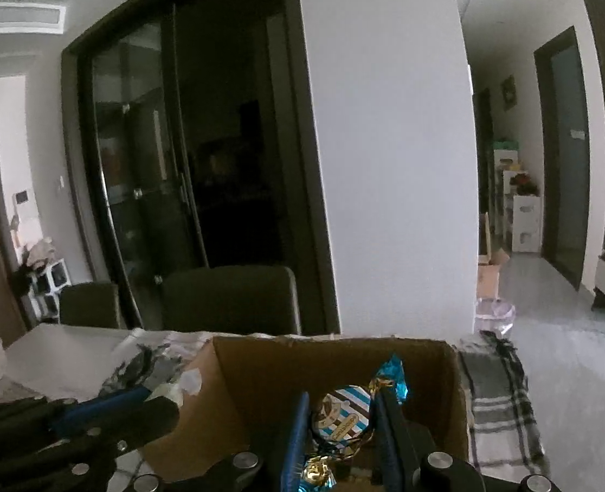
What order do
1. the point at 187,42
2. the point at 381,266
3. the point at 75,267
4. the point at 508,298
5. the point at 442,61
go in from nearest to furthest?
the point at 442,61 → the point at 381,266 → the point at 187,42 → the point at 75,267 → the point at 508,298

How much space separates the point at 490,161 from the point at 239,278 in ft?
11.899

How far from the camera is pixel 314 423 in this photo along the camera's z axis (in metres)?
0.102

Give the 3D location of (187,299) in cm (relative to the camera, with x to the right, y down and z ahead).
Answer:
(-27.3, 11.8, 75.2)

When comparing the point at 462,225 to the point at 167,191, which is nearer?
the point at 462,225

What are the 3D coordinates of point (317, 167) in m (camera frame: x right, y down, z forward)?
(0.053, -0.306, 1.275)

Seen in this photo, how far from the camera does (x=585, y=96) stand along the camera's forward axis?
161.7 cm

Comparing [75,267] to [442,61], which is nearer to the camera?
[442,61]

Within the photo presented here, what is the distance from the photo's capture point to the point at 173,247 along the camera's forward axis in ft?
5.704

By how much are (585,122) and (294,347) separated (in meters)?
2.738

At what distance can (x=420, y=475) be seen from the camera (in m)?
0.062

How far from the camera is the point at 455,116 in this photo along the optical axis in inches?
42.49

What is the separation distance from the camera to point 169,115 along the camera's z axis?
1.509 meters

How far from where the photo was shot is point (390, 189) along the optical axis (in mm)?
1221

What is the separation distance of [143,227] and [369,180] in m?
1.283

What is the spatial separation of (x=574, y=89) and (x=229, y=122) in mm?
2553

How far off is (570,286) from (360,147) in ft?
7.070

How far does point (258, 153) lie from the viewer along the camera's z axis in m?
1.552

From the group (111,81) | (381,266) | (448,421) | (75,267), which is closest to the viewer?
(448,421)

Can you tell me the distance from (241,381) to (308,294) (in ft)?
4.125

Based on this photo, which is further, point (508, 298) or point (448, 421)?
point (508, 298)

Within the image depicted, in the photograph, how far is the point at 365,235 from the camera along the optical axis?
51.06 inches

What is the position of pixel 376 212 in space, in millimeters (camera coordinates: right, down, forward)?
(280, -131, 1261)
